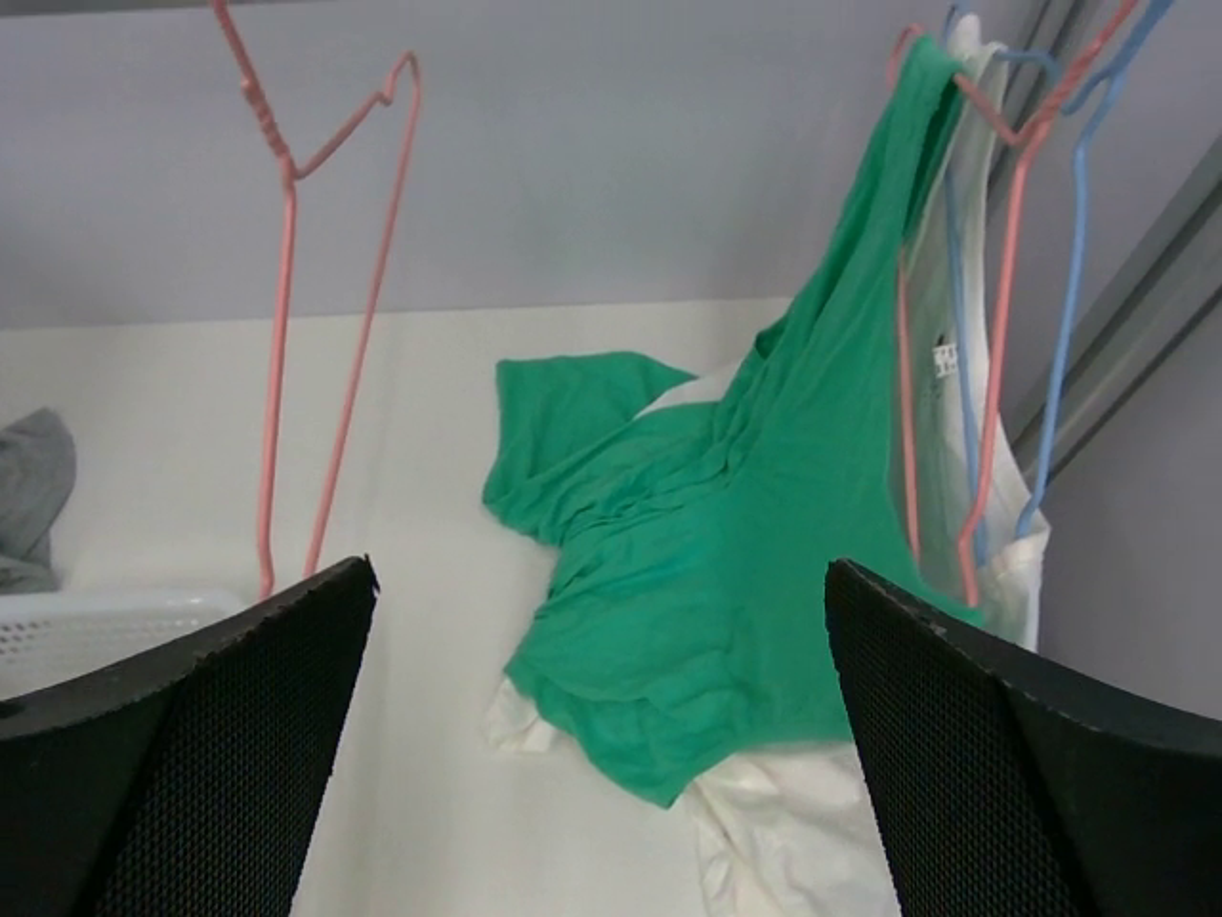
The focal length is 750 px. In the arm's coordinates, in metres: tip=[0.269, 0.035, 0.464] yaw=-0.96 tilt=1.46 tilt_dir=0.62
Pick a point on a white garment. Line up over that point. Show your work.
White garment: at (783, 816)
Going straight down, the gripper lands at: (617, 850)
Offset right in the picture ≈ 0.112 m
Offset up in the picture ≈ 0.015 m
Picture right, in the arm's axes = (cos(yaw), sin(yaw)) = (cos(-0.96), sin(-0.96)) = (0.574, -0.819)
Picture up, in the arm's axes = (-sin(yaw), cos(yaw)) = (0.819, 0.574)
Move = offset right · picture right + offset up · picture up = 0.112 · (0.574, -0.819) + 0.015 · (0.819, 0.574) = (0.077, -0.083) m
Goal = tip + move = (0.269, 0.035) + (0.077, -0.083) = (0.346, -0.048) m
Length of the move = √(0.077² + (-0.083)²) = 0.113 m
Lined up already (within 0.02 m)? 0.113 ≥ 0.02, so no
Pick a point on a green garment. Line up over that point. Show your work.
Green garment: at (697, 520)
Going straight down, the gripper lands at: (617, 850)
Offset right in the picture ≈ 0.064 m
Offset up in the picture ≈ 0.225 m
Picture right, in the arm's axes = (cos(yaw), sin(yaw)) = (cos(-0.96), sin(-0.96)) = (0.574, -0.819)
Picture up, in the arm's axes = (-sin(yaw), cos(yaw)) = (0.819, 0.574)
Move = offset right · picture right + offset up · picture up = 0.064 · (0.574, -0.819) + 0.225 · (0.819, 0.574) = (0.221, 0.077) m
Goal = tip + move = (0.269, 0.035) + (0.221, 0.077) = (0.490, 0.112) m
Length of the move = √(0.221² + 0.077²) = 0.234 m
Lined up already (within 0.02 m)? 0.234 ≥ 0.02, so no
